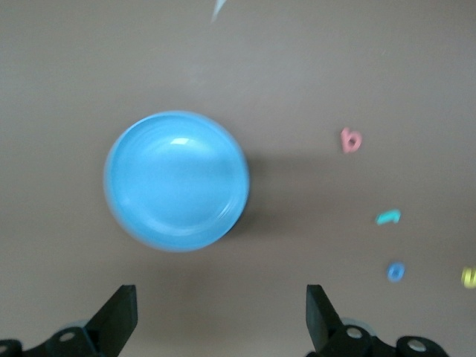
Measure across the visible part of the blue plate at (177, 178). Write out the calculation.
True span ≈ 20.0 cm
Opposite edges: (176, 111), (176, 251)
Span in the image = 251 − 111 = 140 px
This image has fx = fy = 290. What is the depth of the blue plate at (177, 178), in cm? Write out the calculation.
Depth = focal length × true span ÷ span in the image = 290 × 20.0 ÷ 140 = 41.4 cm
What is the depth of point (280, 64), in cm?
39.2
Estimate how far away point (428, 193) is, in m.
0.433
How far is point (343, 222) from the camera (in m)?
0.442
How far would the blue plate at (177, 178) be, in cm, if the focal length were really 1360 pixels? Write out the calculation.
Depth = focal length × true span ÷ span in the image = 1360 × 20.0 ÷ 140 = 194.3 cm
